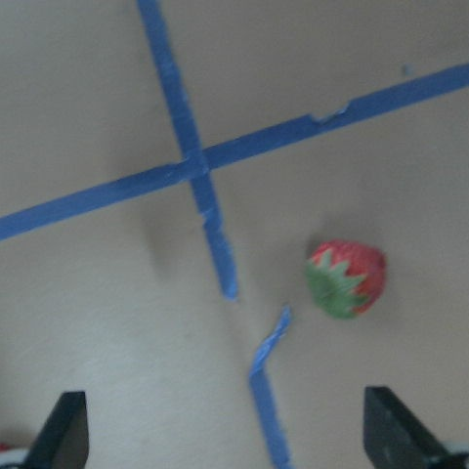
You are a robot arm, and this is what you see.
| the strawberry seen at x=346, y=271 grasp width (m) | 0.03 |
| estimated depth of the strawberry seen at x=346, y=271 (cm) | 18 |
